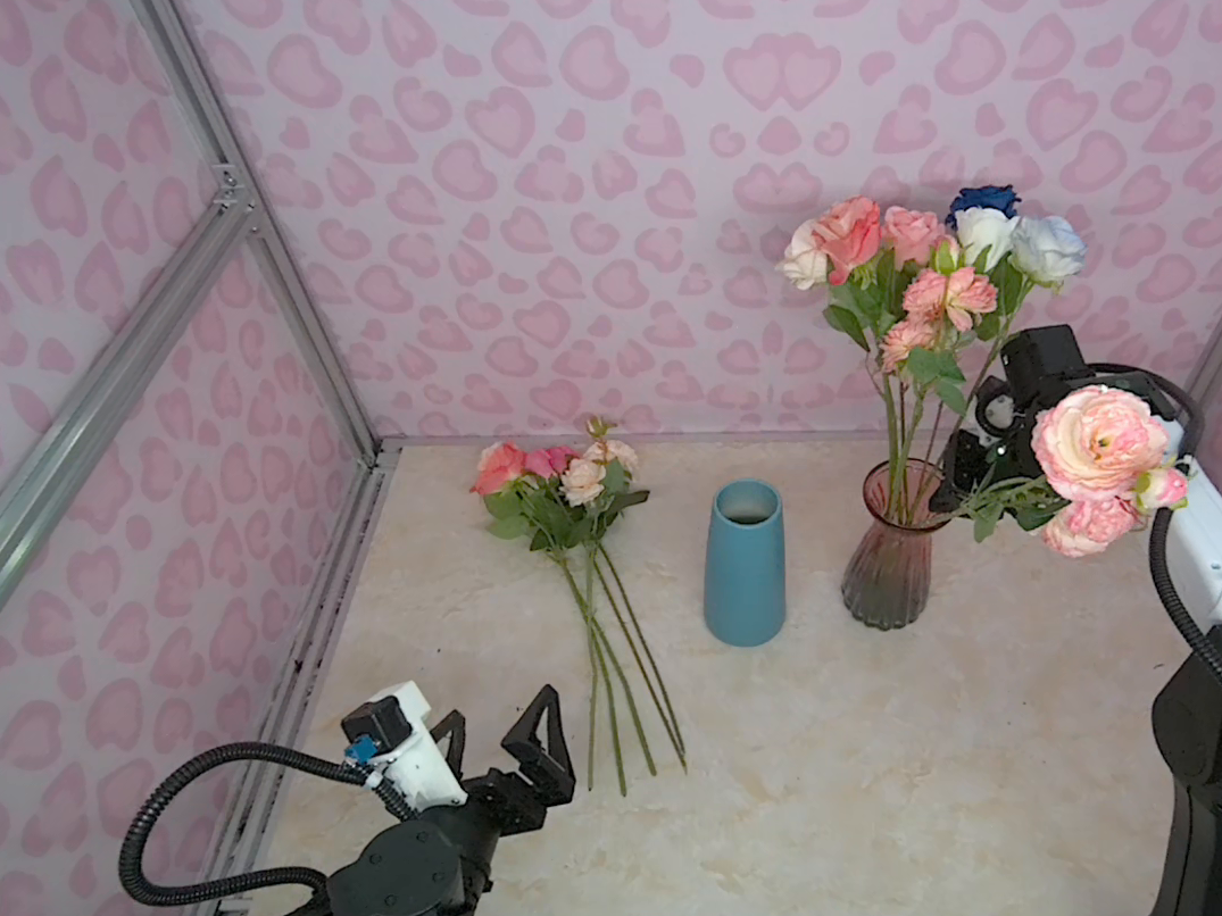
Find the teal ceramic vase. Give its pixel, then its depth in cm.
(745, 572), 93.3 cm
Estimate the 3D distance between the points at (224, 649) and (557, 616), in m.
0.368
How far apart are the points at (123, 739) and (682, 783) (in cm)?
53.4
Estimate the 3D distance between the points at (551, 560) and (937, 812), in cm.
54.4
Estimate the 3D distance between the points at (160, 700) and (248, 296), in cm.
46.4
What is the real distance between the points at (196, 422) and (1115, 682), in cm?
105.9
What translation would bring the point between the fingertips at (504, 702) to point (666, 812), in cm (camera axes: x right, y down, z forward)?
11.6, 16.1, 20.5
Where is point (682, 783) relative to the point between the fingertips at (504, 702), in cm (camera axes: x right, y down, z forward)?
13.2, 13.6, 22.2
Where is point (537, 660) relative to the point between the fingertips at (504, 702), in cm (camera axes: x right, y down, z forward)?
-4.5, 2.2, 31.9
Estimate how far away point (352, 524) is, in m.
1.187
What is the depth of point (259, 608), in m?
1.023
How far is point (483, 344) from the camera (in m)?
1.148
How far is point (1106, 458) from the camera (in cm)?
53.5
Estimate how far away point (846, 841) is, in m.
0.870
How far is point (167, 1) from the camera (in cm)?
80.3
